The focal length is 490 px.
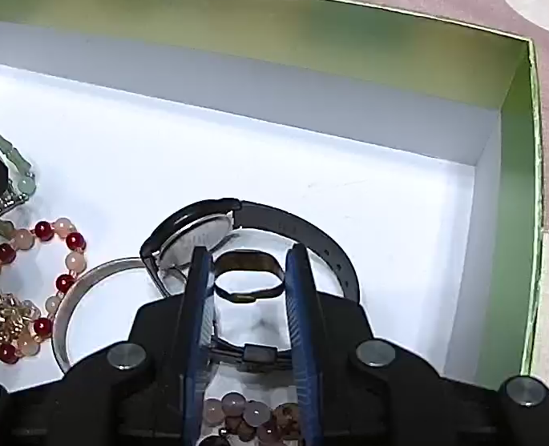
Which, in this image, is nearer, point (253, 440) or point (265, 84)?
point (253, 440)

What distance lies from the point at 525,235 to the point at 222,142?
13.7cm

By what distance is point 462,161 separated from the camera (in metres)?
0.20

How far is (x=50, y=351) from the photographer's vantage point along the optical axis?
0.17 m

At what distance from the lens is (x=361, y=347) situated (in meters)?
0.09

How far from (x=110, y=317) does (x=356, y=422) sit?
0.418 feet

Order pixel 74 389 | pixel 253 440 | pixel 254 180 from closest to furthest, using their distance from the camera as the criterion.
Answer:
pixel 74 389, pixel 253 440, pixel 254 180

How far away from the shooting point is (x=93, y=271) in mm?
181

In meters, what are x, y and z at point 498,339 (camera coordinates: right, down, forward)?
(0.056, 0.031, 0.114)

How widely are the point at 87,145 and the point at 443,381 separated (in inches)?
7.50

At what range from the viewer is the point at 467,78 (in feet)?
0.52

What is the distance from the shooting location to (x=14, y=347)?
17.0cm

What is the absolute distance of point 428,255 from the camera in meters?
0.18

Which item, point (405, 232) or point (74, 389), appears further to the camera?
point (405, 232)

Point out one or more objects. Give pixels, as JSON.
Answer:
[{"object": "black watch", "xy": [196, 236]}, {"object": "dark bronze ring", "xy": [252, 258]}, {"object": "silver bangle", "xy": [80, 284]}]

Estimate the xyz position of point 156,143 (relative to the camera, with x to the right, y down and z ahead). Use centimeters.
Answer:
(-5.3, -3.5, 21.4)

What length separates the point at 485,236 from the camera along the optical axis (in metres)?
0.16

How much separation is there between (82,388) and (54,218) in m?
0.14
